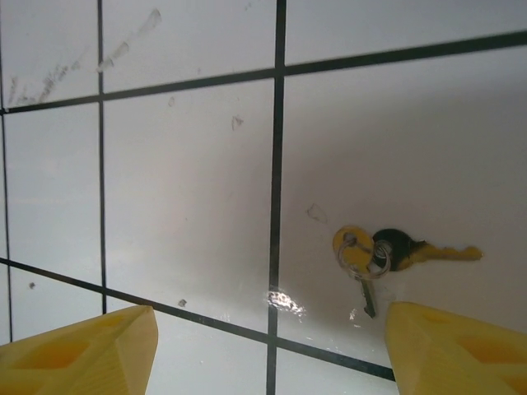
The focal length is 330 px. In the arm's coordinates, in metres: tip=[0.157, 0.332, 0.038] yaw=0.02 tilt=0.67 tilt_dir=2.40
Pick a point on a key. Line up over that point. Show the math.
Key: pixel (407, 251)
Spot straight below the gripper: (306, 295)
Offset right in the picture ~ 0.033 m
Offset up in the picture ~ 0.018 m
Picture right, in the arm's axes = (cos(yaw), sin(yaw)) = (cos(0.02), sin(0.02)) = (1.000, 0.020)
Picture up, in the arm's axes = (-sin(yaw), cos(yaw)) = (-0.020, 1.000)
Move = offset right * picture right + offset up * picture up = 0.033 * (1.000, 0.020) + 0.018 * (-0.020, 1.000) = (0.033, 0.019) m
Goal = tip + move = (0.157, 0.332) + (0.033, 0.019) = (0.190, 0.351) m
Length of the move = sqrt(0.033**2 + 0.019**2) = 0.038 m
Lined up before the move (within 0.02 m)? 0.038 >= 0.02, so no
